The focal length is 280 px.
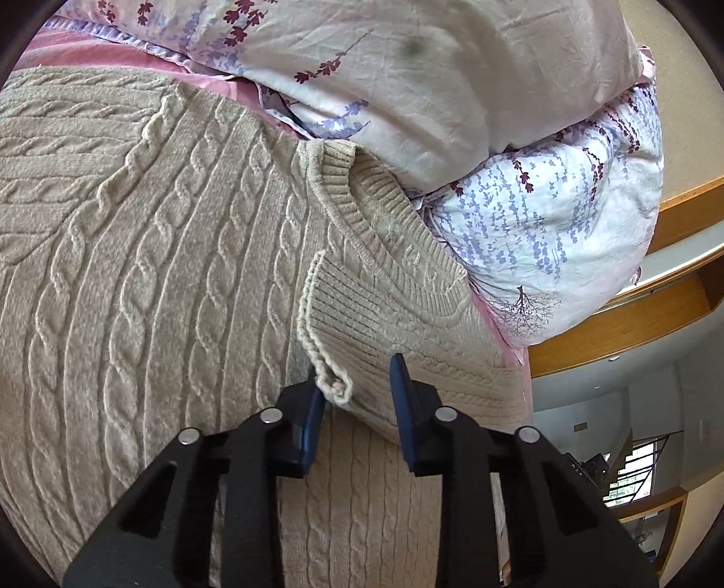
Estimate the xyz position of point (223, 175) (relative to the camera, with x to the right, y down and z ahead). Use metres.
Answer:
(-0.063, -0.056, 0.109)

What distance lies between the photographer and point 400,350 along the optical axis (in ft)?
0.59

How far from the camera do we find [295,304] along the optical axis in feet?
0.41

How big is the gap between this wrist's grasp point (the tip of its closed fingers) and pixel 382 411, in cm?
3.0

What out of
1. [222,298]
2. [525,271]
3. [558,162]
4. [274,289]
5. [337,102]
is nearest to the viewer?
[222,298]

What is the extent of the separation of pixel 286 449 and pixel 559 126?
0.975 ft

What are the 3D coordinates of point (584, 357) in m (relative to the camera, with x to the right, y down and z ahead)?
(1.374, 0.380, 1.261)

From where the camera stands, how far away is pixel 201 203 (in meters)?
0.10

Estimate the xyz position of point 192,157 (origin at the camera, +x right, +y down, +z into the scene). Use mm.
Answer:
(-76, -62, 97)

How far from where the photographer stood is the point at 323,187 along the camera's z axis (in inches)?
6.42

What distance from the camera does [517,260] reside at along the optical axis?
0.865ft

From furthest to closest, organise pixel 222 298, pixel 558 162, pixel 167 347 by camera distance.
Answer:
pixel 558 162
pixel 222 298
pixel 167 347

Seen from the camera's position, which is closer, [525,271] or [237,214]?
[237,214]

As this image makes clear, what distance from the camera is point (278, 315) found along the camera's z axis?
0.12 m

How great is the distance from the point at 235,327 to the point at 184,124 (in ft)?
0.33

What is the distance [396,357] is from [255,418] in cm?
6.4

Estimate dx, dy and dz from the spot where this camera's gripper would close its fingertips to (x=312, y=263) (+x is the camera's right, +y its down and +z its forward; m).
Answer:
(-0.024, -0.051, 0.010)

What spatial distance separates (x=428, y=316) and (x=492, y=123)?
0.544ft

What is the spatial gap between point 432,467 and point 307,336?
0.08 meters

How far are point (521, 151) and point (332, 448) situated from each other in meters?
0.28

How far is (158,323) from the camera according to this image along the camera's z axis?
0.07 metres

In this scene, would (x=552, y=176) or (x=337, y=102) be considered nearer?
(x=337, y=102)

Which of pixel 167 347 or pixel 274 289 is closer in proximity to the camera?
pixel 167 347

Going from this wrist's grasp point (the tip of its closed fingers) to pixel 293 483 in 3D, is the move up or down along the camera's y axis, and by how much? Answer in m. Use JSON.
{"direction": "down", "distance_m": 0.044}

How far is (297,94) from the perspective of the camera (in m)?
0.14

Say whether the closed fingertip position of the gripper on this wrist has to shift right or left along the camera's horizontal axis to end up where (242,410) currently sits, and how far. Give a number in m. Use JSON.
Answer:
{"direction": "left", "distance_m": 0.043}

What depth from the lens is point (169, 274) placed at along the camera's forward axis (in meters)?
0.08
